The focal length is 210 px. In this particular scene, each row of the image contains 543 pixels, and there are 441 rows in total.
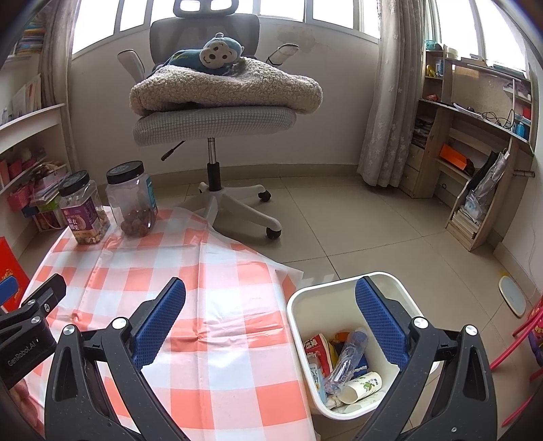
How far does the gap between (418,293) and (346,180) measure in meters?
0.955

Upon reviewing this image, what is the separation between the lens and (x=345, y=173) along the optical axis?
56.97 inches

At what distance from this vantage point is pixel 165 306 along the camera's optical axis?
0.261 feet

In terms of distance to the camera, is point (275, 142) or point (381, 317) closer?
point (381, 317)

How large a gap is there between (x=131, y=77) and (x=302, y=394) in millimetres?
1479

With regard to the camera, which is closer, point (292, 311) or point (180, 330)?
point (180, 330)

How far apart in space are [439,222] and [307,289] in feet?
3.996

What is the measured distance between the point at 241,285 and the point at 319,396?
214 mm

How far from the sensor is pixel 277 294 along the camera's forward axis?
1.067 feet

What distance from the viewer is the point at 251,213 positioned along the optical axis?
2.645 feet

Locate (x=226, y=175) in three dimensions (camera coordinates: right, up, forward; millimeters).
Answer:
(-292, 298, 1300)

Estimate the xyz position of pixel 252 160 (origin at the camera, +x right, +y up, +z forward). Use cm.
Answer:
(-12.3, 38.9, 129.2)

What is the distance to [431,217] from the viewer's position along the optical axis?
3.444ft

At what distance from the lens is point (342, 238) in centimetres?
86.9

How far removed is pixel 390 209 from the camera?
43.26 inches

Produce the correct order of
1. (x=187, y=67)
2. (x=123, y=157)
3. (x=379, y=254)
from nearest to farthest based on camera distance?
(x=187, y=67)
(x=379, y=254)
(x=123, y=157)

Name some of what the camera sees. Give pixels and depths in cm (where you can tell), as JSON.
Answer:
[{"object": "paper cup", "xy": [361, 387], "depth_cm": 28.5}, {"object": "clear bottle", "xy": [346, 356]}]

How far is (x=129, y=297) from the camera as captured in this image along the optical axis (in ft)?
0.936
